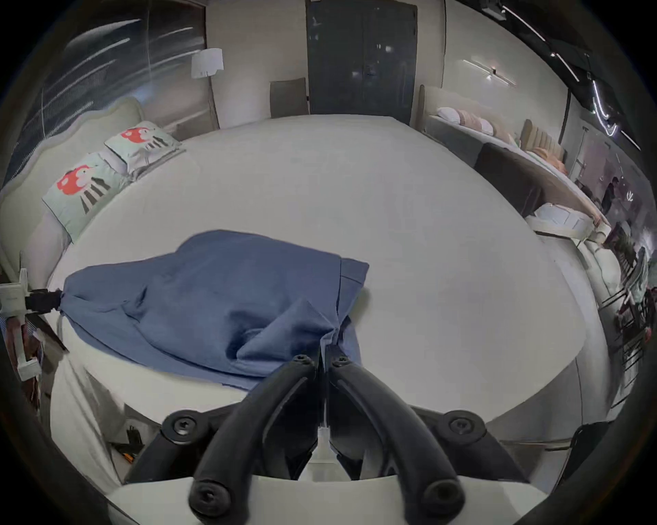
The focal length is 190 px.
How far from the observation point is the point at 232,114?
76.80 inches

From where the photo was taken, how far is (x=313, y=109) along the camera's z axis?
211.2cm

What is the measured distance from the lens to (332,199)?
28.9 cm

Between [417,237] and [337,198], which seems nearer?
[417,237]

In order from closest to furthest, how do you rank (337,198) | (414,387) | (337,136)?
(414,387) → (337,198) → (337,136)

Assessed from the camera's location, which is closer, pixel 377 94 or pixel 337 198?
pixel 337 198

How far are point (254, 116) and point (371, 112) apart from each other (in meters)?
1.62

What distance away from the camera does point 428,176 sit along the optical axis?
367 millimetres

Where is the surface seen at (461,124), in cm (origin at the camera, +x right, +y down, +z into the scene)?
(164.5, -172.0, 161.6)

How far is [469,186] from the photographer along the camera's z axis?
0.36 m

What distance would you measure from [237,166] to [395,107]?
2820 millimetres

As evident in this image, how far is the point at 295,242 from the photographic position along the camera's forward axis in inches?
8.87

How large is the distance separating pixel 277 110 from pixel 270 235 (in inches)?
79.56

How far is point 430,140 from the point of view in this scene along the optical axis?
646mm

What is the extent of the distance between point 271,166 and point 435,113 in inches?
110.36

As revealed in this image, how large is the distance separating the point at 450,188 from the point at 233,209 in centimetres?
41.9

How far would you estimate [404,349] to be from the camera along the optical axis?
14.5 cm

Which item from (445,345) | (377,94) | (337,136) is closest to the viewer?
(445,345)

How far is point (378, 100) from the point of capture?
200.2 centimetres

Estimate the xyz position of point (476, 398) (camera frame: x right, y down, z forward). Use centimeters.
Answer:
(12.7, 11.5, 10.7)

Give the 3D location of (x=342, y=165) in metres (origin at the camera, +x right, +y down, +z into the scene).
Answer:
(0.030, -0.209, 0.382)

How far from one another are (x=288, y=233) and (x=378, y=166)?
0.28 metres

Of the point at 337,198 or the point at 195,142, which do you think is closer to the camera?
the point at 337,198
